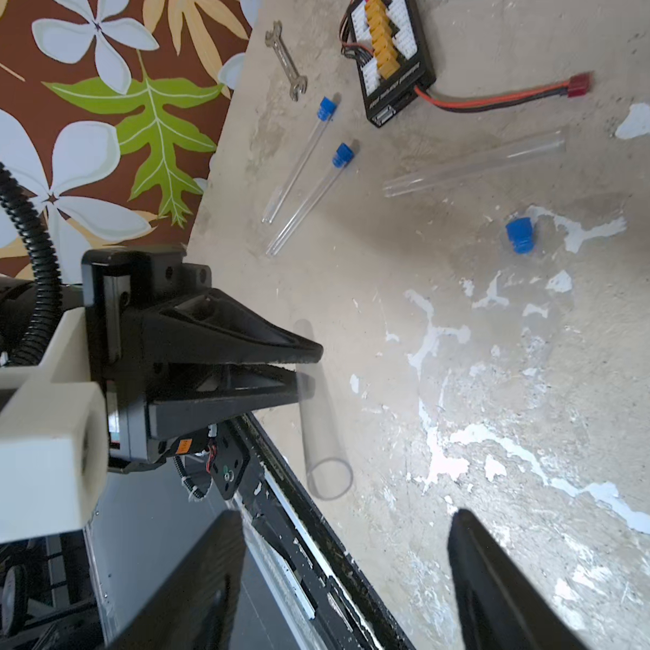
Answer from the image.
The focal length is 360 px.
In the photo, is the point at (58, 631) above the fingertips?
No
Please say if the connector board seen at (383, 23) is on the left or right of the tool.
Right
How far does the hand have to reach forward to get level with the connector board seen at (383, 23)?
~36.3 cm
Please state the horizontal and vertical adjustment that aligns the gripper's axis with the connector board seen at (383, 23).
3.4 cm to the right, then 17.1 cm up
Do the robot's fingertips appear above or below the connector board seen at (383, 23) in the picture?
Below
